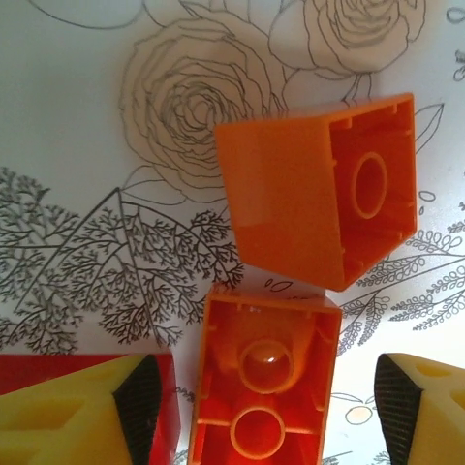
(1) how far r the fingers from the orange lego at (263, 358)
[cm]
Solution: 0.4 centimetres
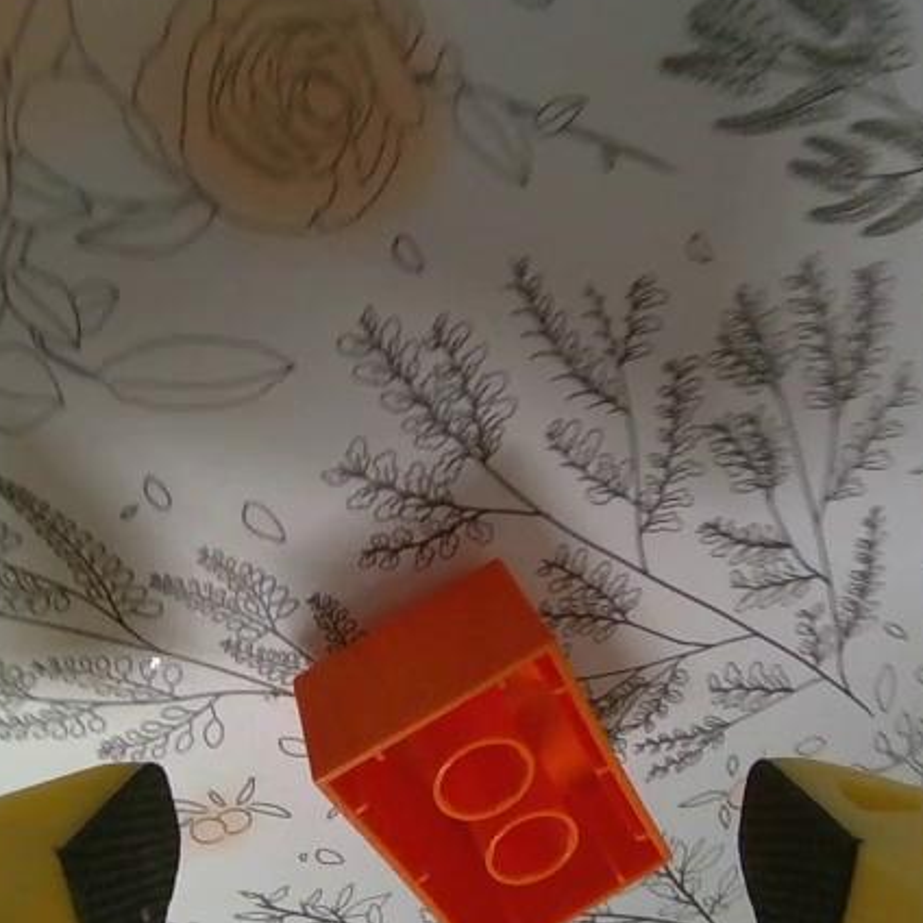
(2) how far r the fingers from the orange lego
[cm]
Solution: 1.2 centimetres
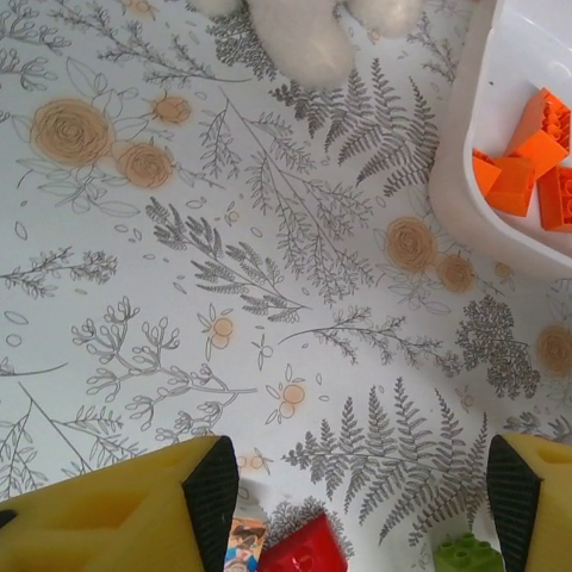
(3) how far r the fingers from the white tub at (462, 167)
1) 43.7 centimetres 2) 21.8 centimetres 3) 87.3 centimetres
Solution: 2)
